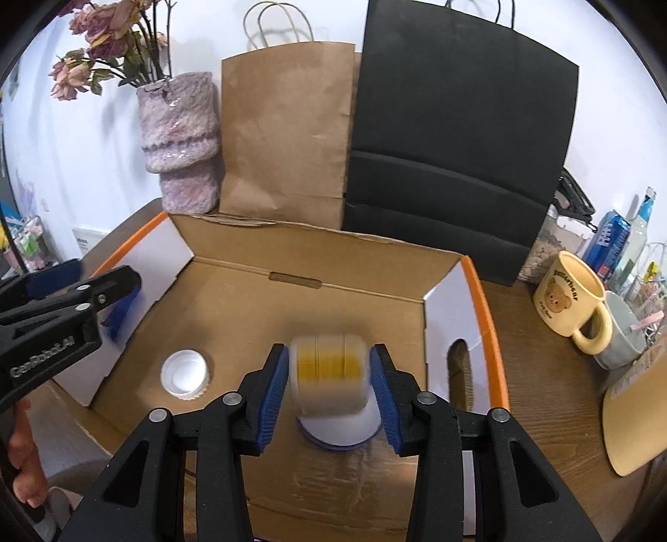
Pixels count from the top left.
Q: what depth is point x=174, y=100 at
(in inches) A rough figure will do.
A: About 9 in from the camera.
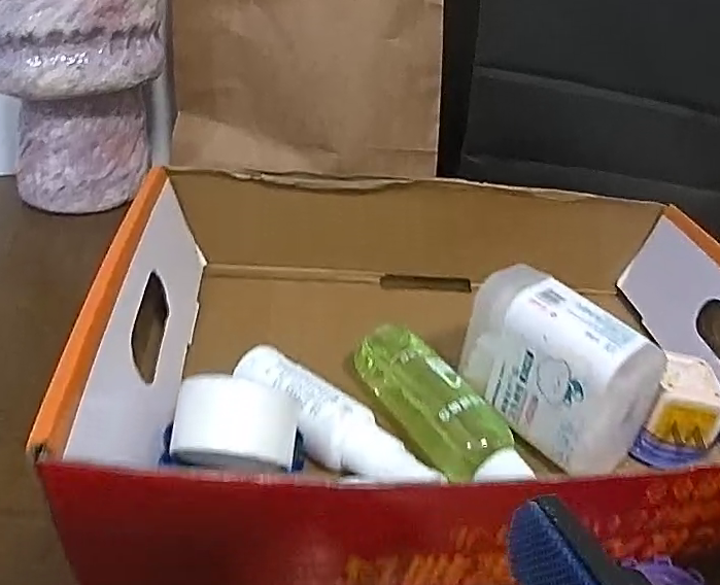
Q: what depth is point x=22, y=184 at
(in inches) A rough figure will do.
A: About 17 in from the camera.
